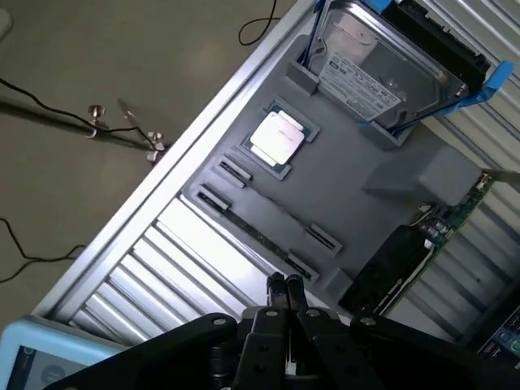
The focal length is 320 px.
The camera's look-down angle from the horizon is 89°.
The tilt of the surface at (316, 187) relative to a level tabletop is 1°.
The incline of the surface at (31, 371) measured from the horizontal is 6°.
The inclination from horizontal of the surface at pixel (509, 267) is 0°.
